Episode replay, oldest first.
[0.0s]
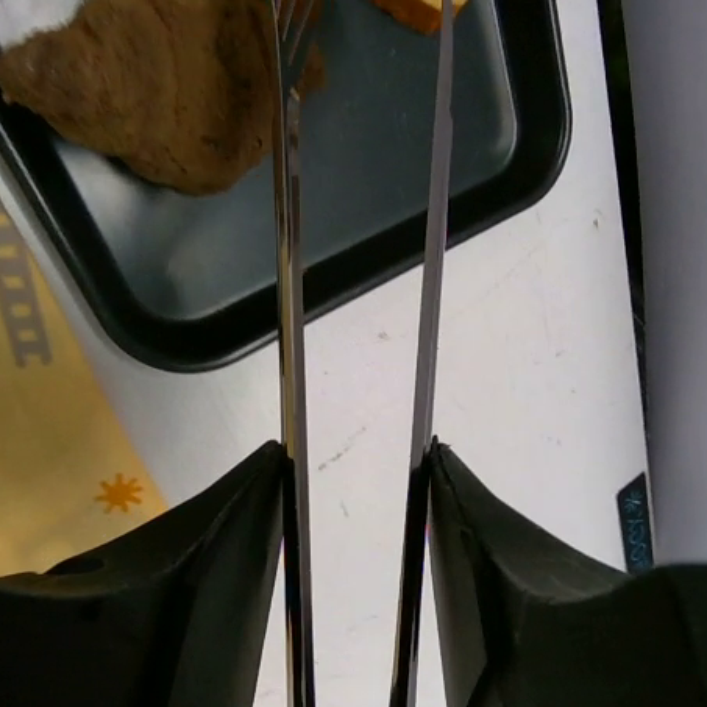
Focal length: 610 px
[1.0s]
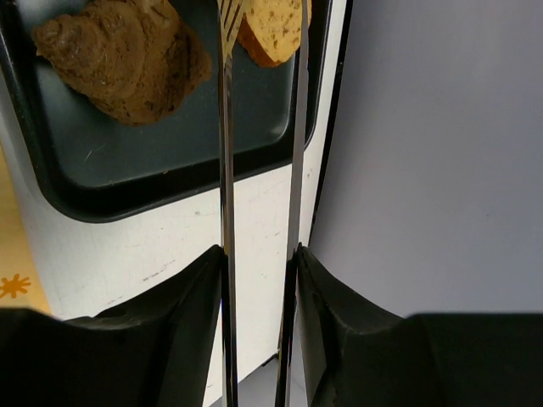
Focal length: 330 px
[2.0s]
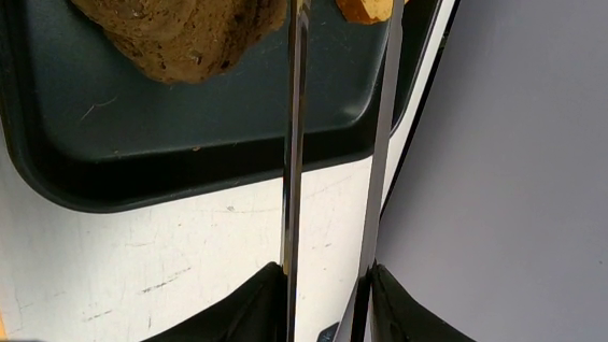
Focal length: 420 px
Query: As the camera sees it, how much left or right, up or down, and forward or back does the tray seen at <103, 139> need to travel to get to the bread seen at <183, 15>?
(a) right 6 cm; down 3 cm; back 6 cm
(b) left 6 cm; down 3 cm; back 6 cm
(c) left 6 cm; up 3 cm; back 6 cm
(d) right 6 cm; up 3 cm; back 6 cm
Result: (d)
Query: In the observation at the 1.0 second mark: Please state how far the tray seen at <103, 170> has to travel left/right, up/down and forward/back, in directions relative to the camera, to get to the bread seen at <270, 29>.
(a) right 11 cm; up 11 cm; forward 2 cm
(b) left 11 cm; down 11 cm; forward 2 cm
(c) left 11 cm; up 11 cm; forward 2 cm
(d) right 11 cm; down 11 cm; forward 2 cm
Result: (a)
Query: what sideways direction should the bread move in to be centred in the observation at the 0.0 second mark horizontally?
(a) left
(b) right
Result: (b)
